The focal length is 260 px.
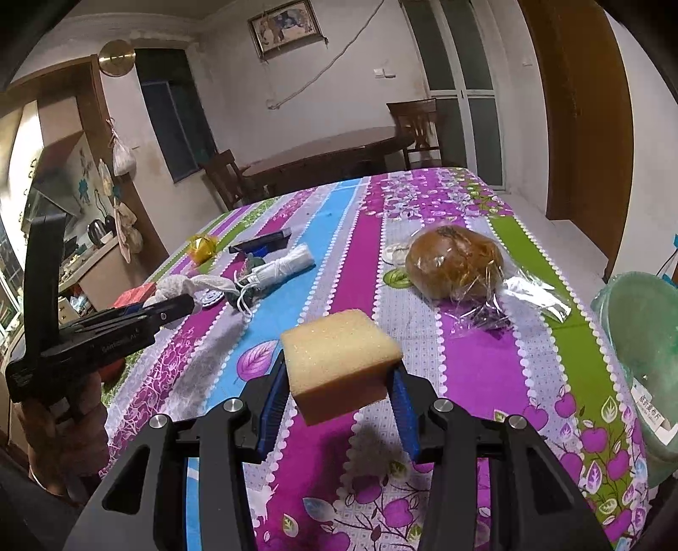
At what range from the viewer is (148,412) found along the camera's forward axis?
0.198 m

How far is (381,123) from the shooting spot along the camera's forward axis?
1.948 metres

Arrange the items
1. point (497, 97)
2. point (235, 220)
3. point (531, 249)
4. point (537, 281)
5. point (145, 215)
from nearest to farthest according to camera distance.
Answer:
point (537, 281), point (531, 249), point (235, 220), point (145, 215), point (497, 97)

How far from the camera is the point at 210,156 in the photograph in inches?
83.63

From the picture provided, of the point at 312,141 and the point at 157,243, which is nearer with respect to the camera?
the point at 157,243

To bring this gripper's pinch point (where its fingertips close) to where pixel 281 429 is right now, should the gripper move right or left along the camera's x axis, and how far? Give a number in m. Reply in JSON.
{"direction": "left", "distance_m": 0.041}

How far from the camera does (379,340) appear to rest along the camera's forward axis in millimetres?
106

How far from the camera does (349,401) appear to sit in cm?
10.3

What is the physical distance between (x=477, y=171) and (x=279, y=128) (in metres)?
1.956

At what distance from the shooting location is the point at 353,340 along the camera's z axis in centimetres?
10.8

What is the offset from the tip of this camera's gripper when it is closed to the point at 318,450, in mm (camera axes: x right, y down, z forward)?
(-14, 69, 19)

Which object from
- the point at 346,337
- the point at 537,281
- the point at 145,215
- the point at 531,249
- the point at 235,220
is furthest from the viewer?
the point at 145,215

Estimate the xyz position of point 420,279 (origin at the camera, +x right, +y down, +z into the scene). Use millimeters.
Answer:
(76, -9, 231)

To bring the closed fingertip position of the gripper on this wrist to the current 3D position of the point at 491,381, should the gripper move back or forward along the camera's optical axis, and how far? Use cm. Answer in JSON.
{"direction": "forward", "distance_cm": 2.1}

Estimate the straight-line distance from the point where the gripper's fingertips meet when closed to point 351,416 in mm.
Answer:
61

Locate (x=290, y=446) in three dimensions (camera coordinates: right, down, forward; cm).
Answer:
(-3.2, 10.8, 15.4)

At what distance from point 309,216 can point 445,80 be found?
7.439ft

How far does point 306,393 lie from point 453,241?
19.1cm

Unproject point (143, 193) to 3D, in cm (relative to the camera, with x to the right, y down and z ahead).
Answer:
(-127.4, -63.0, 127.9)

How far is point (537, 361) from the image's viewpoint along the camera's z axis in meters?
0.146

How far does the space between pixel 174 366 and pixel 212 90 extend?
112.27 inches

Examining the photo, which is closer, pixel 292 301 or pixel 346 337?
pixel 346 337

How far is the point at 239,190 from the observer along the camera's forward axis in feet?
6.954

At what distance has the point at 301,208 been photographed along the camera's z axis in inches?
22.01

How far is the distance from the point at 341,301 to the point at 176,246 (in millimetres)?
1773

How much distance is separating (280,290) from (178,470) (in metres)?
0.266

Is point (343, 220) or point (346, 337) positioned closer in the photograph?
point (346, 337)
